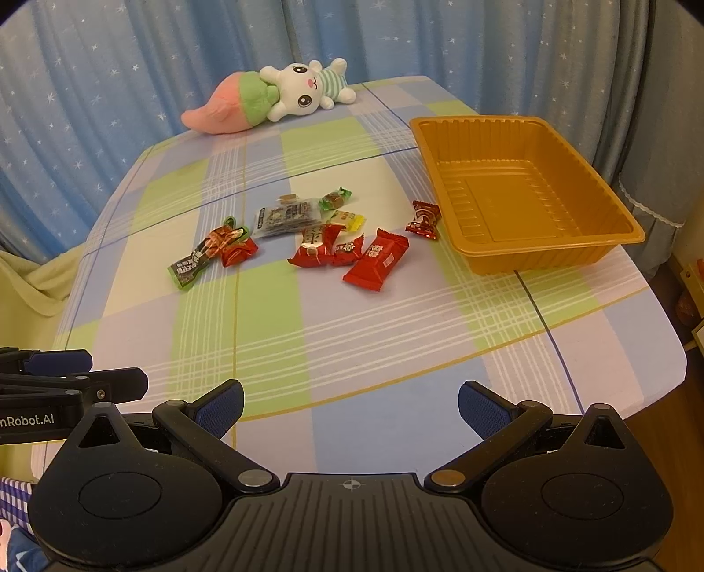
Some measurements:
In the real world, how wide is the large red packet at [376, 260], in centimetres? 3.2 centimetres
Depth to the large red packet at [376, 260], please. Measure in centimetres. 30.9 centimetres
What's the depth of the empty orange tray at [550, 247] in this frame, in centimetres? 23.8 centimetres
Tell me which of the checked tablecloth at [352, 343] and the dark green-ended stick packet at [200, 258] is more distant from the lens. the dark green-ended stick packet
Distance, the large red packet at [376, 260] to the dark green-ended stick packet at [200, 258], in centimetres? 21.4 centimetres
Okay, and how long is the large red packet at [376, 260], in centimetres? 6.5 centimetres
